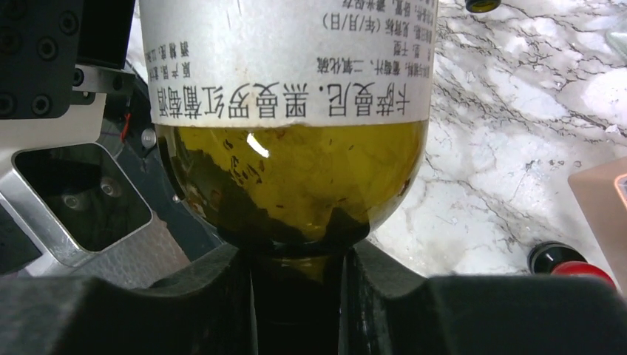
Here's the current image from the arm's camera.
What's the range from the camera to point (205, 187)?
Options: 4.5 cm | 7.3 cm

7.3 cm

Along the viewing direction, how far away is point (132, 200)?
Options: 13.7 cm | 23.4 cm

13.7 cm

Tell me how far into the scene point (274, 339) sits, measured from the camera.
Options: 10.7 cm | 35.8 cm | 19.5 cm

10.7 cm

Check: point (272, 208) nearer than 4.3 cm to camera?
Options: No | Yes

No

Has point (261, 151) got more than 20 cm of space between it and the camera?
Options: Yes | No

No

